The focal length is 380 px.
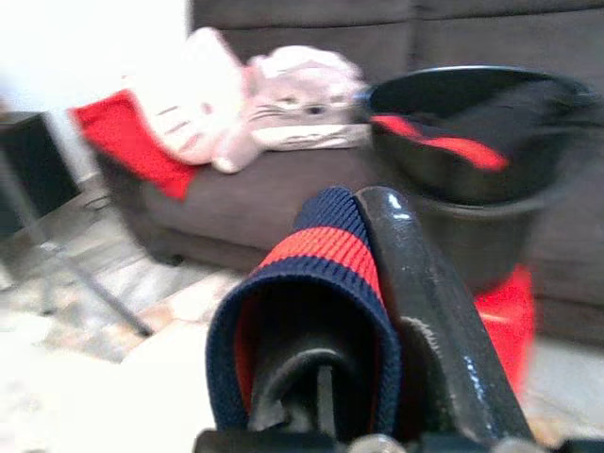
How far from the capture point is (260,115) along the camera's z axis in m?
1.024

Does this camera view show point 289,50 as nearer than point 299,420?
No

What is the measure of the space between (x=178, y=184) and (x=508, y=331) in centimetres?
88.0

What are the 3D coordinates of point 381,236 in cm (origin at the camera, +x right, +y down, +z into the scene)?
(1.5, 0.3, 7.2)

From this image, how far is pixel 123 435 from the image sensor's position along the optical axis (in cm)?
90.2

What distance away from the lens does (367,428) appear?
0.250 feet

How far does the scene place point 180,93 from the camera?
1003mm

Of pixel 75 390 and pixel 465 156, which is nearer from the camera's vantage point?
pixel 465 156

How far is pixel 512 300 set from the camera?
1.955 ft

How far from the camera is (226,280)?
1328 mm

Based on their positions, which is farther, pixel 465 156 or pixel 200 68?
pixel 200 68

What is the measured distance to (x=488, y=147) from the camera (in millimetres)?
424

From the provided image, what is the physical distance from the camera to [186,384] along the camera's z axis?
3.281 ft

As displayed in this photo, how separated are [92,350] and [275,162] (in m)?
0.777

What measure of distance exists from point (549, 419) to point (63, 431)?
1125mm

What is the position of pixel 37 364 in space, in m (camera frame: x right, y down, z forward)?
(-0.772, 0.419, 1.107)

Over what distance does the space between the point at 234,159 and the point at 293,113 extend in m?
0.200

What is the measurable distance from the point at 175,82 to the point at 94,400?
0.854m

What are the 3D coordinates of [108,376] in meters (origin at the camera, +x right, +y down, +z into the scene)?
(-0.537, 0.427, 1.047)

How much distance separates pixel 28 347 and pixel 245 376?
55.85 inches

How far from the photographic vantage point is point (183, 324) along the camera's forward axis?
1181 millimetres

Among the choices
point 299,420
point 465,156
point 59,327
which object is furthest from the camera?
point 59,327

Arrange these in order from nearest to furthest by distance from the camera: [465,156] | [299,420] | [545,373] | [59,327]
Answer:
[299,420], [465,156], [545,373], [59,327]
